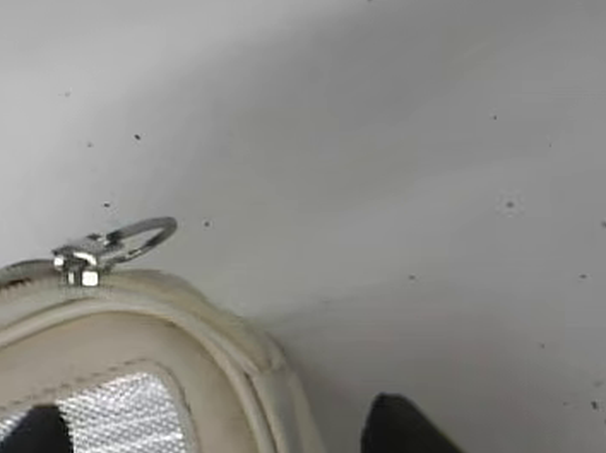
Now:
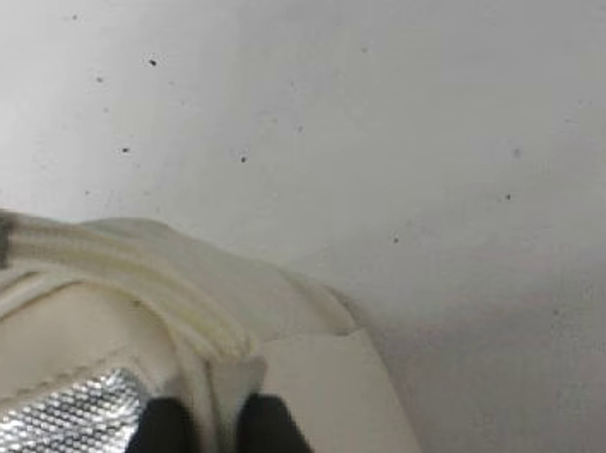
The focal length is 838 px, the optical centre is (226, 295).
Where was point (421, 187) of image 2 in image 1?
[345, 261]
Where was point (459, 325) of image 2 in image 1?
[366, 372]
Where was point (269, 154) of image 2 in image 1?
[226, 222]
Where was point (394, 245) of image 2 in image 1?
[320, 304]
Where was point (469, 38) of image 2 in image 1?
[390, 151]
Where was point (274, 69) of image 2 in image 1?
[236, 155]
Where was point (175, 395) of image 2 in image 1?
moved
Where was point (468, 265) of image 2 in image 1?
[376, 326]
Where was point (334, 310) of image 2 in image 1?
[269, 352]
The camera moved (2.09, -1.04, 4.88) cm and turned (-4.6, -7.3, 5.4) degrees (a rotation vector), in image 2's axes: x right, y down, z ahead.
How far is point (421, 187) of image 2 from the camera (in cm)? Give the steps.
In image 1: (345, 261)
Lens distortion: small
Without the rotation = (345, 261) rotated by (4.6, 7.3, -5.4) degrees = (451, 175)
Disparity in x = 451 - 421 = 30 px
Pixels from centre = 451 - 226 = 225 px
Depth = (focal length * move right - pixels from centre * move ahead) / disparity = (838 * 2.09 - 225 * 4.88) / 30 = (1751.42 - 1098) / 30 = 653.42 / 30 = 21.8 cm
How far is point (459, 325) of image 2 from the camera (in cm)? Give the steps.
In image 1: (366, 372)
Lens distortion: small
Without the rotation = (366, 372) rotated by (4.6, 7.3, -5.4) degrees = (482, 287)
Disparity in y = 287 - 325 = -38 px
Pixels from centre = 287 - 295 = -8 px
Depth = (focal length * move down - pixels from centre * move ahead) / disparity = (838 * (-1.04) - (-8) * 4.88) / (-38) = (-871.52 - (-39.04)) / (-38) = -832.48 / (-38) = 21.9 cm
